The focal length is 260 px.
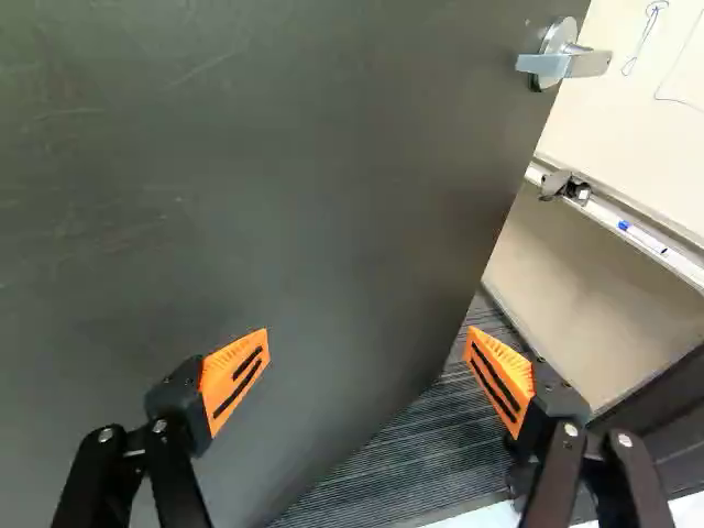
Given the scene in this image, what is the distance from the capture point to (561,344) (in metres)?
1.02

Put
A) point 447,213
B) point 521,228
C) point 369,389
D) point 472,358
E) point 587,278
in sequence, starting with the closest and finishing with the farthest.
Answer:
point 472,358, point 447,213, point 369,389, point 587,278, point 521,228

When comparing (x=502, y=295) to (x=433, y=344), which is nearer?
(x=433, y=344)

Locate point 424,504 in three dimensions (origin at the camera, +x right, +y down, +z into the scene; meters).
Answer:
(0.183, 0.677, 0.772)

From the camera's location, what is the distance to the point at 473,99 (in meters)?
0.29

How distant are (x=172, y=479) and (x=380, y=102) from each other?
0.27m

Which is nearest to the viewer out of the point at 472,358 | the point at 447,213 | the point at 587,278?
the point at 472,358

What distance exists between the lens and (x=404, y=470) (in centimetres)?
83.7

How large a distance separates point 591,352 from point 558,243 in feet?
1.33

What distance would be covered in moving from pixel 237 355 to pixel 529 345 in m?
1.24

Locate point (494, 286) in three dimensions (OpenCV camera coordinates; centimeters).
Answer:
(67.6, 5.3, 134.8)

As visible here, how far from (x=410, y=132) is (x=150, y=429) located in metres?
0.29

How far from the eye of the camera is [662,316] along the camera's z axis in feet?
2.30

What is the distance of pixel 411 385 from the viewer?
84.7cm

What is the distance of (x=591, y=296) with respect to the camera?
888 mm

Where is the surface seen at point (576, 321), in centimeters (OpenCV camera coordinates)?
(78.1, 16.6, 95.1)

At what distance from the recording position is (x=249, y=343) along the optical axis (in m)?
0.17

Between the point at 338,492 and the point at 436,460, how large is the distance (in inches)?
12.81

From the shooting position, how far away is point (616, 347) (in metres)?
0.83

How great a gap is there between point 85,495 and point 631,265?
44.00 inches

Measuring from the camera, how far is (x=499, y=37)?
264mm

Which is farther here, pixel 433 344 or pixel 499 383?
pixel 433 344

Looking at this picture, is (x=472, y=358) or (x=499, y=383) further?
(x=472, y=358)
